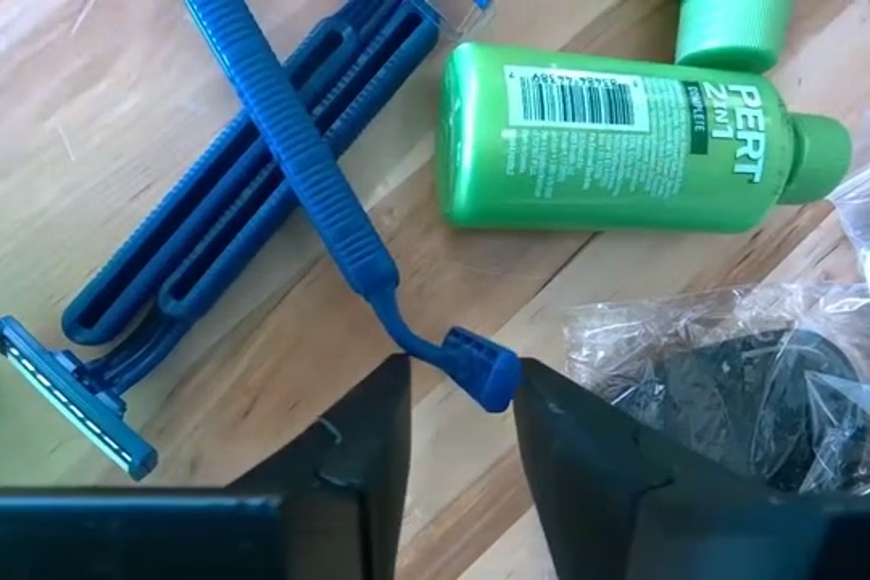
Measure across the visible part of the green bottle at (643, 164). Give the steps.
True size ~ 3.5 cm
Endpoints: (642, 227), (645, 61)
Size in pixels = sqrt((645 - 642)**2 + (227 - 61)**2) = 166 px
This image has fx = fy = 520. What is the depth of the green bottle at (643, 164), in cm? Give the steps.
Distance from the camera = focal length * true size / size in pixels = 520 * 3.5 / 166 = 11.0 cm
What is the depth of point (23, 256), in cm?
10.5
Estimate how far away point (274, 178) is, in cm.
10.6
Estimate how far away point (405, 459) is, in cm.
9.7
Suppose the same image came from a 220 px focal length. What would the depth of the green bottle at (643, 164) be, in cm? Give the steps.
Distance from the camera = focal length * true size / size in pixels = 220 * 3.5 / 166 = 4.6 cm
